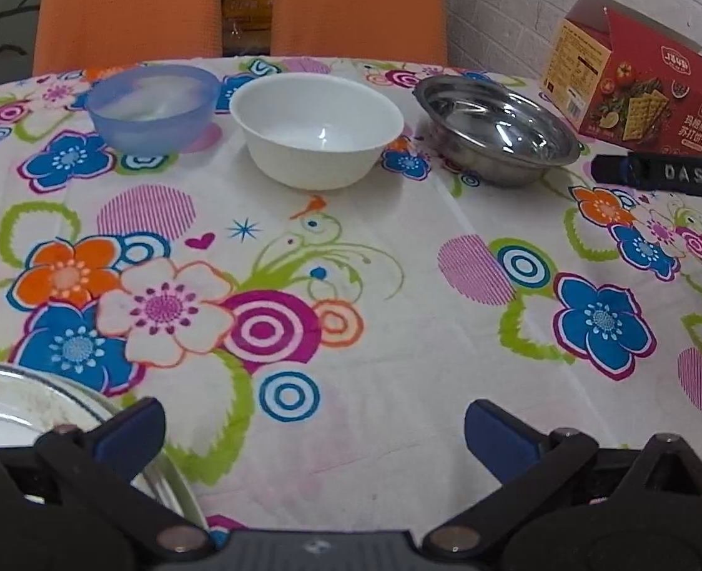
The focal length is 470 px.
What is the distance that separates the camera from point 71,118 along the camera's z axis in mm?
335

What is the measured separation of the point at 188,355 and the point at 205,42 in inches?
29.08

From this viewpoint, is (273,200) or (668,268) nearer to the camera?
(273,200)

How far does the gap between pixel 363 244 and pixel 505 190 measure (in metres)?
0.149

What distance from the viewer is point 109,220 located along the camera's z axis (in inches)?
10.28

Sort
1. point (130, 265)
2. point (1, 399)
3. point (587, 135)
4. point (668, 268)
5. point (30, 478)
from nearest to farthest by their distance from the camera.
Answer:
point (30, 478) → point (1, 399) → point (130, 265) → point (668, 268) → point (587, 135)

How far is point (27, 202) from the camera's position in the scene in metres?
0.260

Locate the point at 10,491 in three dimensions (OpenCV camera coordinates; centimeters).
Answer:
(-5.9, 3.7, 6.0)

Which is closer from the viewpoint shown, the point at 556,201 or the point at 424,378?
the point at 424,378

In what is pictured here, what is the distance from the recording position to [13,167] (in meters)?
0.281

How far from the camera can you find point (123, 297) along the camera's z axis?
22.5 centimetres

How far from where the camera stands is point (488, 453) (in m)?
0.124

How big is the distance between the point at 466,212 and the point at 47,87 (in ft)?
1.380

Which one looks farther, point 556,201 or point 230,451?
point 556,201

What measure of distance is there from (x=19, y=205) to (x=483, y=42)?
1.056 metres

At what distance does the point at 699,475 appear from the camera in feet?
0.224

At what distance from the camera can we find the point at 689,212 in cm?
42.5

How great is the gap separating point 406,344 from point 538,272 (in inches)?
4.76

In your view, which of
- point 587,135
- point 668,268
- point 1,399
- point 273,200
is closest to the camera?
point 1,399

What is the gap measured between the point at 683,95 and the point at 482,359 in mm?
476

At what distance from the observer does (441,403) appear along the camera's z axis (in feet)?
0.719

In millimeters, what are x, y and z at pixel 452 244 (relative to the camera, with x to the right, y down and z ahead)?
(67, -27, 300)

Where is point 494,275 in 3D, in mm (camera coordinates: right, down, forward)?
(91, -6, 287)
